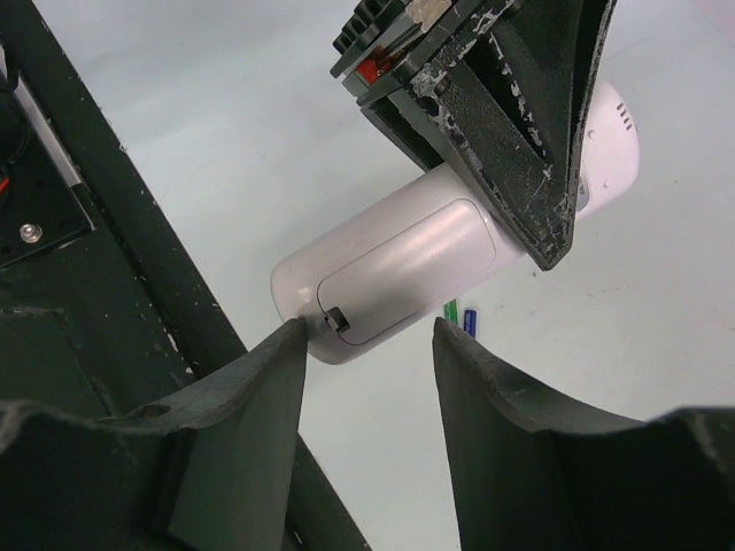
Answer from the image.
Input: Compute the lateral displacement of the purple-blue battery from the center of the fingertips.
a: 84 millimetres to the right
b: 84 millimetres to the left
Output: a
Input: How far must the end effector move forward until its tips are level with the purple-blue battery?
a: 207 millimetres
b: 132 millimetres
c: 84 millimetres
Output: b
